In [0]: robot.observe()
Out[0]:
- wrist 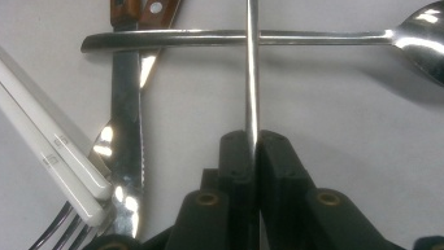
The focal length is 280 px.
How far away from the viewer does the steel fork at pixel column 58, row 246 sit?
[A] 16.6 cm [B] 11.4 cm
[B] 11.4 cm
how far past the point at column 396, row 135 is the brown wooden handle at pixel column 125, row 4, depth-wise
2.3 cm
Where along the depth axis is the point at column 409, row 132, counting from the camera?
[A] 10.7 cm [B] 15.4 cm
[A] 10.7 cm
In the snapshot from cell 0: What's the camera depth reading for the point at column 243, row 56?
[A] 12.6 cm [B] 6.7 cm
[A] 12.6 cm
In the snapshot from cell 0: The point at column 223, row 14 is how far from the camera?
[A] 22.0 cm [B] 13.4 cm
[B] 13.4 cm
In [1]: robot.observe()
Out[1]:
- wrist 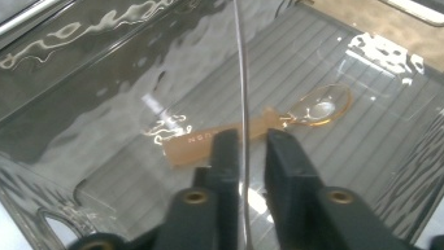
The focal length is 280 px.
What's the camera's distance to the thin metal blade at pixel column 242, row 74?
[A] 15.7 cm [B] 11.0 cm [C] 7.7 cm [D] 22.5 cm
[D] 22.5 cm
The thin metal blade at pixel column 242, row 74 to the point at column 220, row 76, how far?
1.8 cm
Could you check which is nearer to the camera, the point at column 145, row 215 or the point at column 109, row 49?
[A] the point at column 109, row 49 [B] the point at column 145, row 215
[A] the point at column 109, row 49
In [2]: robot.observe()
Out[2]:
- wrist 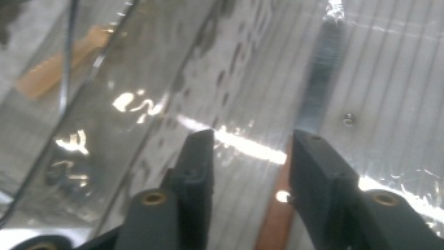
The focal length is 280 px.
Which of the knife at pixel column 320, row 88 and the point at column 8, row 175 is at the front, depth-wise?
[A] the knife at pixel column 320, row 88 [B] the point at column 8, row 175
[A] the knife at pixel column 320, row 88
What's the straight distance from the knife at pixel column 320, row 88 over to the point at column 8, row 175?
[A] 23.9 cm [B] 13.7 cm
[A] 23.9 cm
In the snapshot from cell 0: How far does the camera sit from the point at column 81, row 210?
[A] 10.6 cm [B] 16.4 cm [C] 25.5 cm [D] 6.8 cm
[A] 10.6 cm
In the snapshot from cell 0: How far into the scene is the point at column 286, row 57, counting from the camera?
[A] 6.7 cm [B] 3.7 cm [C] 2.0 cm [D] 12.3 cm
[D] 12.3 cm
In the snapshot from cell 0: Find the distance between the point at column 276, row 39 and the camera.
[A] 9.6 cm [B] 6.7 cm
[A] 9.6 cm
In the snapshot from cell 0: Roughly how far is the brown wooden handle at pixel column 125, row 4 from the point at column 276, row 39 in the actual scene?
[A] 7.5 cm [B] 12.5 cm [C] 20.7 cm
[A] 7.5 cm
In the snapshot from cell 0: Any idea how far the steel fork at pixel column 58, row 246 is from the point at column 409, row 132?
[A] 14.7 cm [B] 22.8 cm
[A] 14.7 cm
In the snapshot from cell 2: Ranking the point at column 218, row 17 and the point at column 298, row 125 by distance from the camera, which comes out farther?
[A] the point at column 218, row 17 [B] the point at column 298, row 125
[B] the point at column 298, row 125
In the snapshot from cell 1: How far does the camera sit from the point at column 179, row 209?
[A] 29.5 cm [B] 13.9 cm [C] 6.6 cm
[C] 6.6 cm
